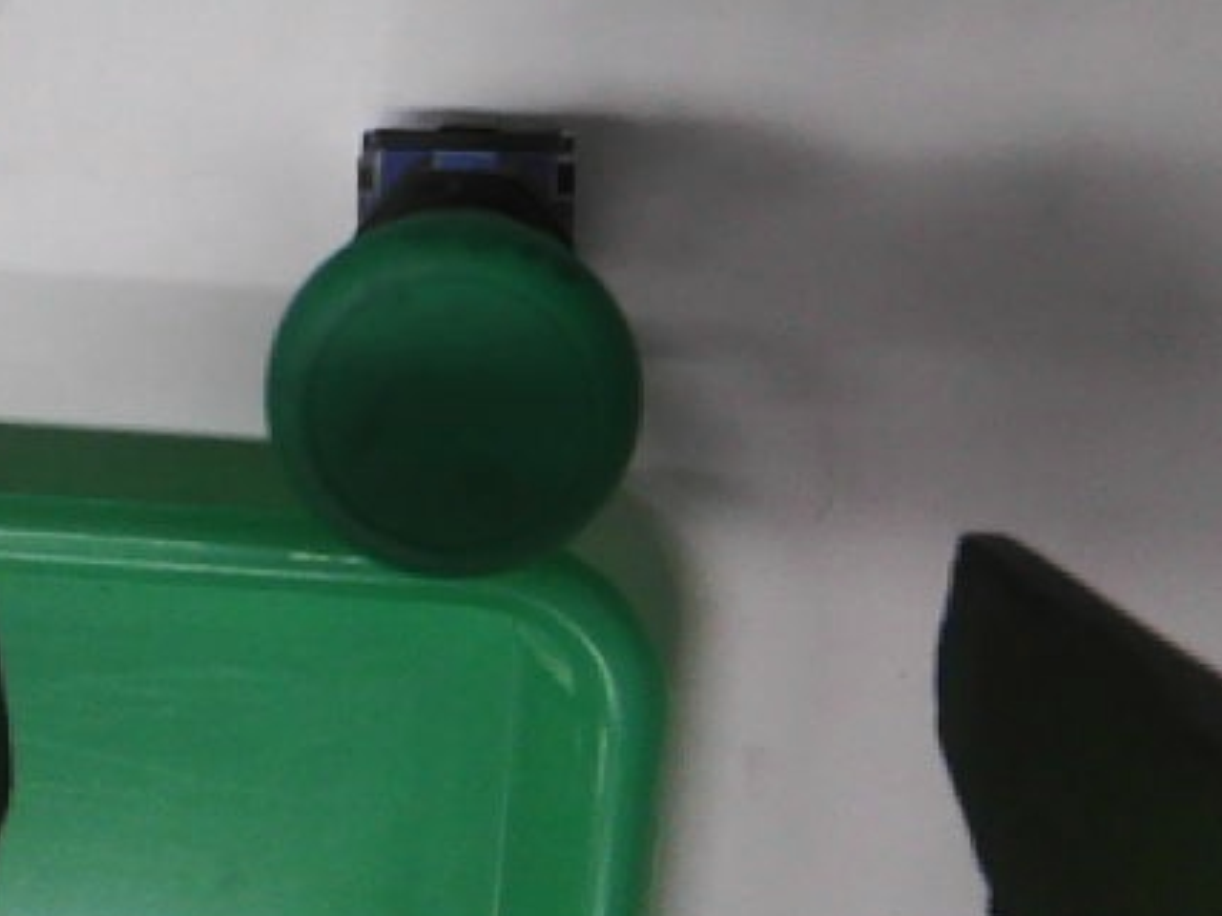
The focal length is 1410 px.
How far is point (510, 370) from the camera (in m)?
0.144
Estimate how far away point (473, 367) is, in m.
0.144
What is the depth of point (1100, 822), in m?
0.092
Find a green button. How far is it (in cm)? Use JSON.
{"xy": [450, 362], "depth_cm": 14.4}
